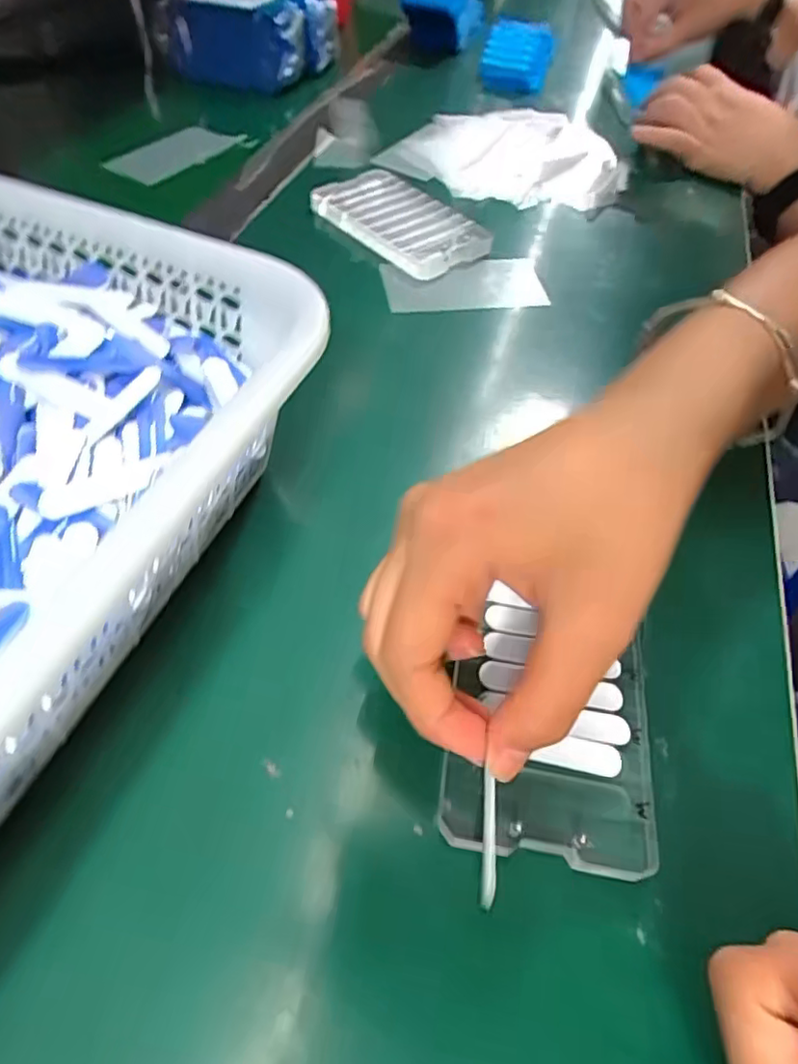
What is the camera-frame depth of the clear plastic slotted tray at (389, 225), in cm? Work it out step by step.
Edges: (310, 195), (489, 252)
True size across the view ≈ 13.5 cm
Size in pixels = sqrt((489 - 310)^2 + (252 - 195)^2) = 188 px
Focal length ≈ 590 px
Depth = focal length * true size / size in pixels = 590 * 13.5 / 188 = 42.4 cm
